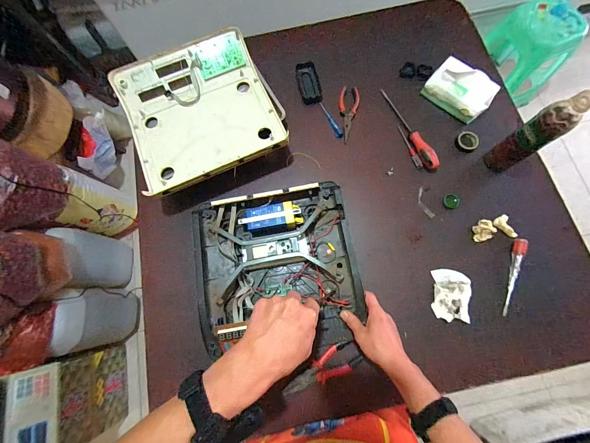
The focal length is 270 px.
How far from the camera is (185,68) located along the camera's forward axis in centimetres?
67.3

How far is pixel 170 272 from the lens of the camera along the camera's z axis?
2.046ft

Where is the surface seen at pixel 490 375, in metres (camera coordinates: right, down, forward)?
(0.386, 0.303, 0.528)

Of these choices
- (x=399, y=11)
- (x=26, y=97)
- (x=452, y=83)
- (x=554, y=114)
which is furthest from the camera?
(x=26, y=97)

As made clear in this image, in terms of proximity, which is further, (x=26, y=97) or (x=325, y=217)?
(x=26, y=97)

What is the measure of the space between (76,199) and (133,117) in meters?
0.623

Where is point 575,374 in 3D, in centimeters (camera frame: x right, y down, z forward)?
(125.4, 68.3, 119.8)

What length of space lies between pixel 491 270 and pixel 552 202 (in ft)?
0.724

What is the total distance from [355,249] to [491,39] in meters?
1.611

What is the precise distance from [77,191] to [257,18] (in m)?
1.006

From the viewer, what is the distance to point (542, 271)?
56.3cm

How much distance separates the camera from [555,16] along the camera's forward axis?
115.1 centimetres

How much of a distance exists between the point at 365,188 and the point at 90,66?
1765mm

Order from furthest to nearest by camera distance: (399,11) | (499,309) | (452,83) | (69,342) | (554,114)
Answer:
(69,342)
(399,11)
(452,83)
(499,309)
(554,114)

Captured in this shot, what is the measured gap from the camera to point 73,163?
1.224m

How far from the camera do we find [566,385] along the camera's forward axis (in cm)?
119.3

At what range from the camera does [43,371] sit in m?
0.805

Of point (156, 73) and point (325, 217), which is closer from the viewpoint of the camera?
point (325, 217)

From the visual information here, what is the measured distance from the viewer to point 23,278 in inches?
31.69

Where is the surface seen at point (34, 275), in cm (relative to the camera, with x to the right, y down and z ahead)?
(-80.8, 16.8, 82.9)

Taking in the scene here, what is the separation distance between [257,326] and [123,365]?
124.5cm

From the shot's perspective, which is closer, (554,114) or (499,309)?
(554,114)

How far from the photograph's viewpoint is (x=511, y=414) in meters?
1.068
